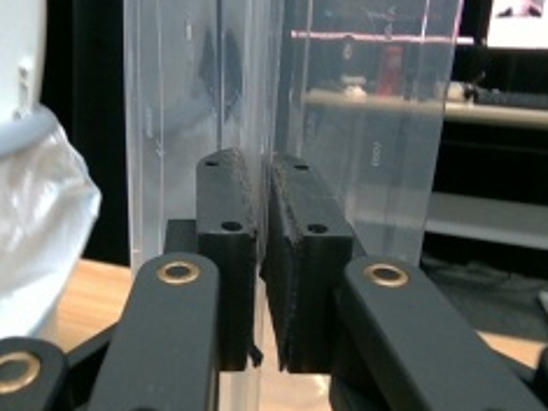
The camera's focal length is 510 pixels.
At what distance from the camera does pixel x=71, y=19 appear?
Roughly 1432mm.
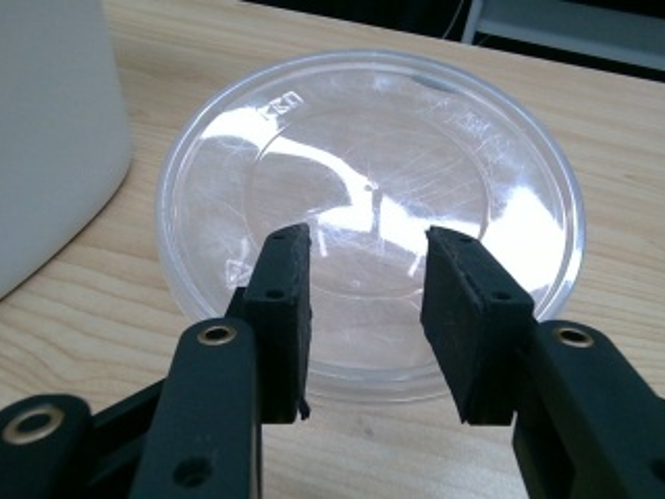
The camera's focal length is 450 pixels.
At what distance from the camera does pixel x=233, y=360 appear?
Roughly 65mm.
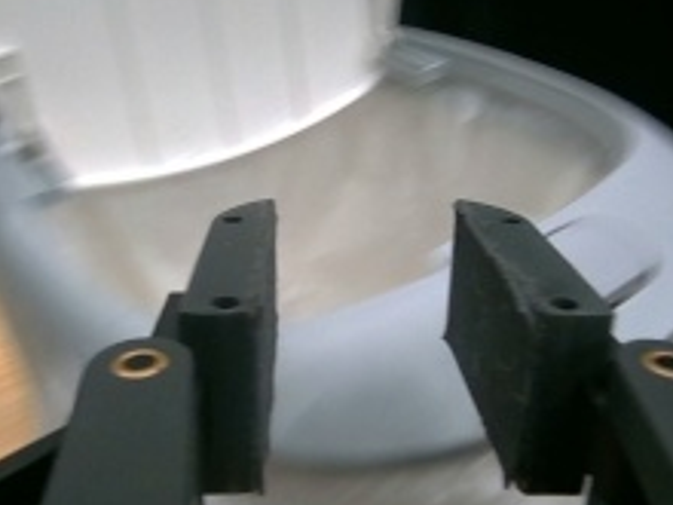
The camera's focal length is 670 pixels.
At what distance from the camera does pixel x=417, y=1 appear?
Roughly 1558mm.
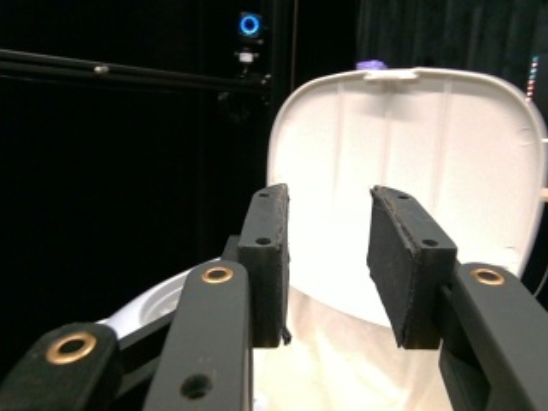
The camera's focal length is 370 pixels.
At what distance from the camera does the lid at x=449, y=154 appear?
Roughly 199mm.
